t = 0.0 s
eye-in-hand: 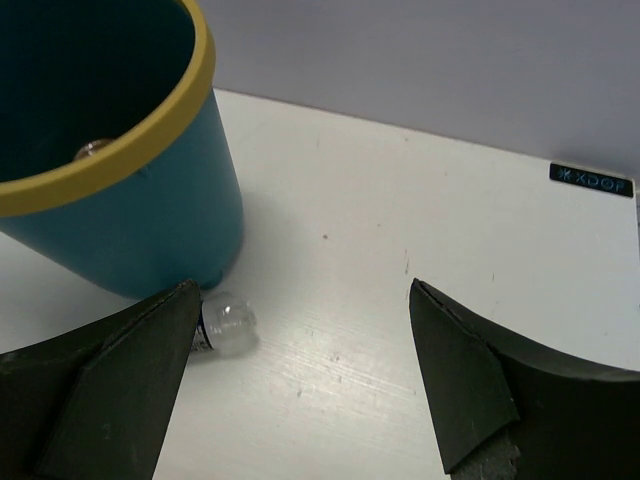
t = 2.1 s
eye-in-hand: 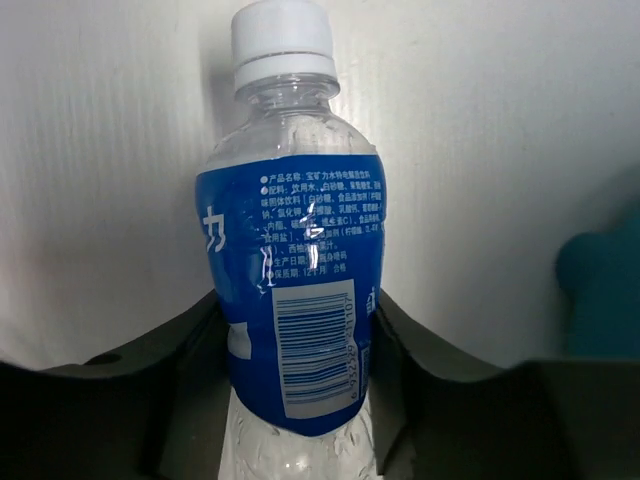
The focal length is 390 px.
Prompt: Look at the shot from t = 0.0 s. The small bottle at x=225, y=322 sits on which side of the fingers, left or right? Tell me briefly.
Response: Left, judging by the image.

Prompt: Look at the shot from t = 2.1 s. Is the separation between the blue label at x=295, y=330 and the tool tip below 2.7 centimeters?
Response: No.

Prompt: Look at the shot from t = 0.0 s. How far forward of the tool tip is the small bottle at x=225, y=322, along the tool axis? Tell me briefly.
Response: 11.7 centimeters forward.

